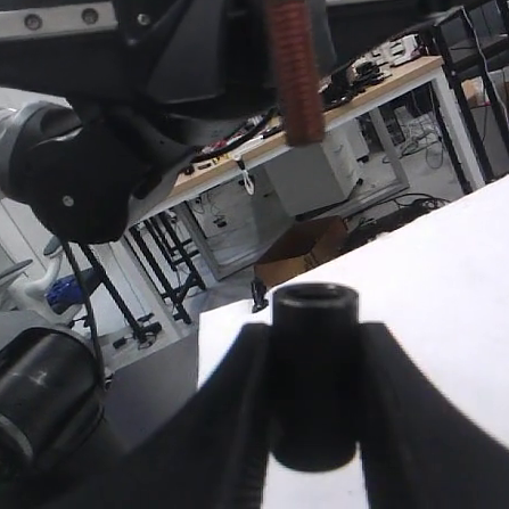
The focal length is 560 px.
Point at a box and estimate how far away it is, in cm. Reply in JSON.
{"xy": [311, 244], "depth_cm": 215.6}
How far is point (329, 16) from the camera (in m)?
0.188
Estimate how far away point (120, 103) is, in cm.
17.7
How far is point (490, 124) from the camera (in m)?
2.271
